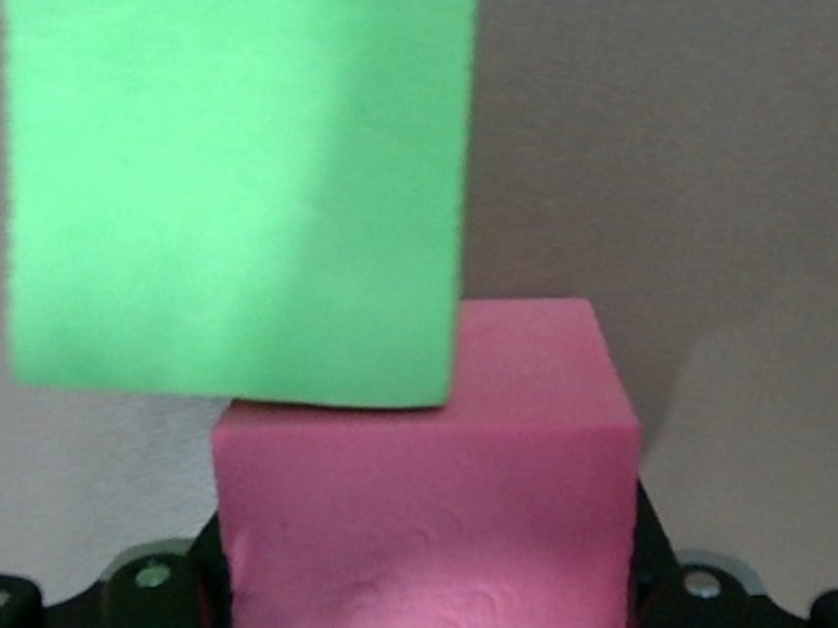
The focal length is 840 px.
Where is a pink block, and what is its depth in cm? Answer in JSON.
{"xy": [430, 561], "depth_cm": 12.0}
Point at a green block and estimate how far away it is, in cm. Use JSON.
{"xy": [237, 122], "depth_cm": 10.9}
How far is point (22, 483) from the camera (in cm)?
17.9
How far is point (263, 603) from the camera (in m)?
0.121
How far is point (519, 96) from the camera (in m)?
0.168
